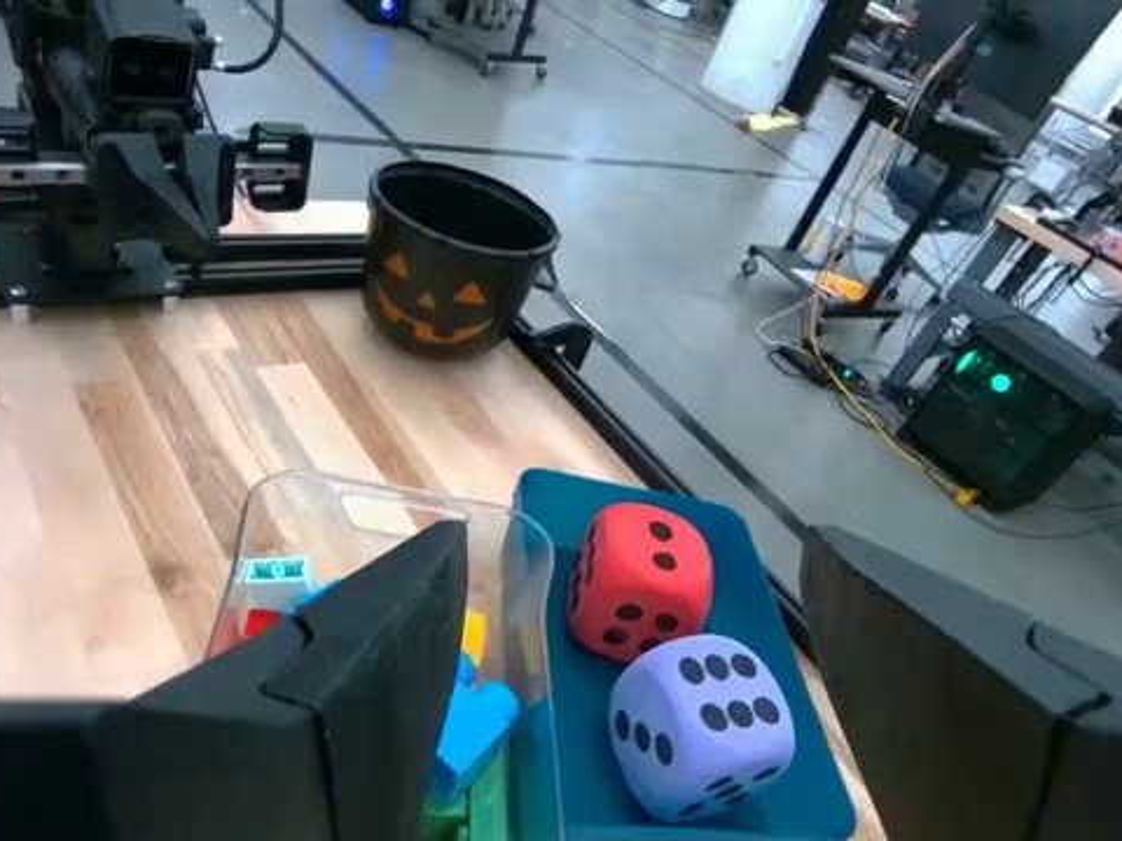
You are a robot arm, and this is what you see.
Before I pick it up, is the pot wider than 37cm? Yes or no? No
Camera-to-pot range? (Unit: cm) Approximately 65.1cm
